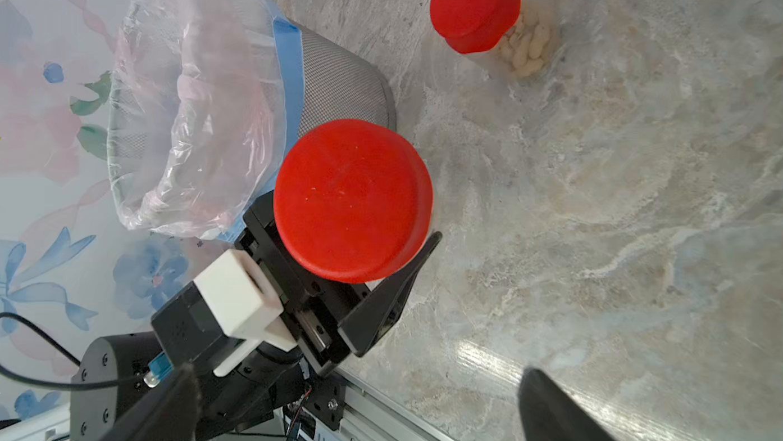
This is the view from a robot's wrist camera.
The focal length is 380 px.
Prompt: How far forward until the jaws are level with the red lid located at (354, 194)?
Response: approximately 7.1 cm

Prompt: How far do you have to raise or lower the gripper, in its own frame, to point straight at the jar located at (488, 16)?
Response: 5.9 cm up

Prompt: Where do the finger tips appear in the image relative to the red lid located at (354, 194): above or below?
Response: below

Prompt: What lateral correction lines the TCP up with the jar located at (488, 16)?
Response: 9.5 cm to the right

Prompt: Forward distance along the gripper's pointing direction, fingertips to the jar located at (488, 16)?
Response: approximately 25.0 cm

